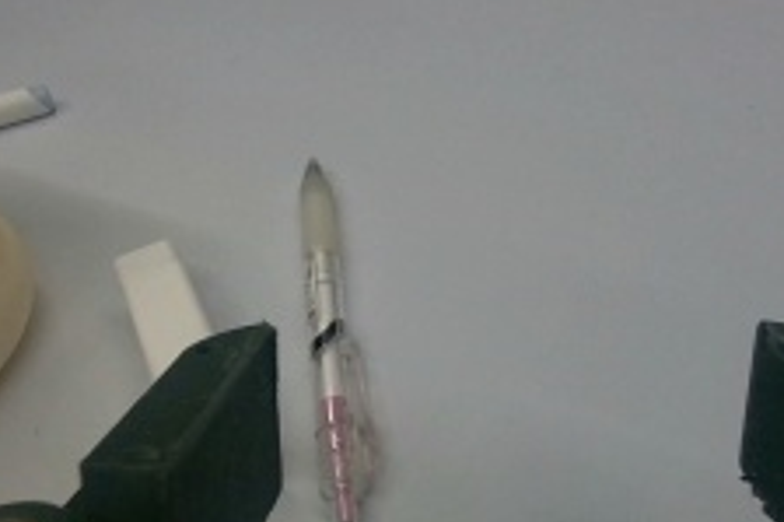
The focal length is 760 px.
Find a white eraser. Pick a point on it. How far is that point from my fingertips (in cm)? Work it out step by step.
Where the fingertips would meet: at (503, 372), depth ≈ 11.2 cm
White eraser: at (162, 303), depth ≈ 22.0 cm
Forward = object depth - fingertip depth = 22.0 - 11.2 = 10.8 cm
Right of the fingertips ≈ -9.0 cm
Down from the fingertips ≈ -1.4 cm
Distance = √(forward² + right² + down²) = √(10.8² + (-9.0)² + (-1.4)²) = 14.1 cm
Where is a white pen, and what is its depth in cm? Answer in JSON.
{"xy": [344, 429], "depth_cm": 20.2}
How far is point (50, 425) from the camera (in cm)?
21.8
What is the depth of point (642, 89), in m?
0.300
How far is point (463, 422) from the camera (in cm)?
20.6
